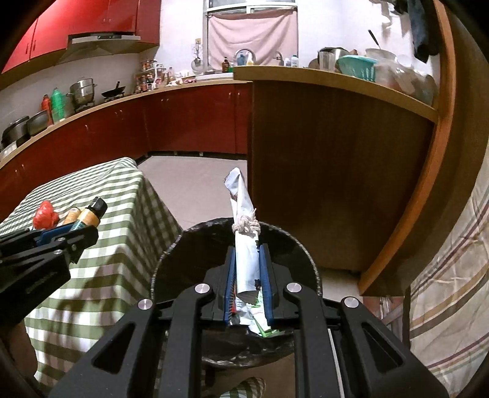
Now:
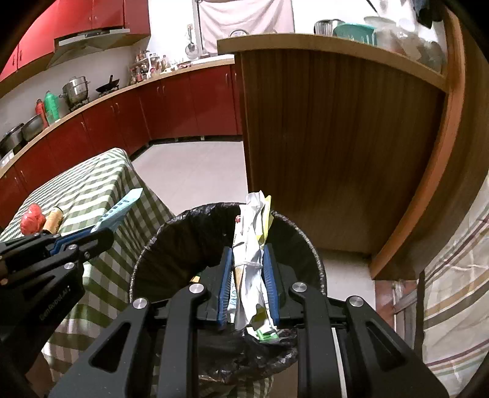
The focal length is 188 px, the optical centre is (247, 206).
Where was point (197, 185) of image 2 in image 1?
[195, 200]
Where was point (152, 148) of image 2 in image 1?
[152, 159]
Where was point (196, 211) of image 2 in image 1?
[209, 224]
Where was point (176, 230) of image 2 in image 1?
[192, 241]
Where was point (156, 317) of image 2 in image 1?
on the gripper
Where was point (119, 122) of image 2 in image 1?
[121, 130]
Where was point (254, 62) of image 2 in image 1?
[265, 91]
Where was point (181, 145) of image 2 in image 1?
[180, 159]
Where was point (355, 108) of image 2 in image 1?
[351, 138]
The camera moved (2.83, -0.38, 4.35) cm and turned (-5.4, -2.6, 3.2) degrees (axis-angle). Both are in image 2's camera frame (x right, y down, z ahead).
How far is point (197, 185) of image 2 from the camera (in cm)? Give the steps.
In image 1: (195, 200)
Lens distortion: small
Without the rotation = (195, 200) rotated by (5.4, 2.6, -3.2) degrees = (203, 185)
Shift in x = 203 − 197 = 6 px, too small to triangulate
Depth ≈ 125.4 cm
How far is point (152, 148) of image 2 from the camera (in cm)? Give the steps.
In image 1: (152, 159)
Lens distortion: too large to triangulate
Depth ≈ 186.1 cm
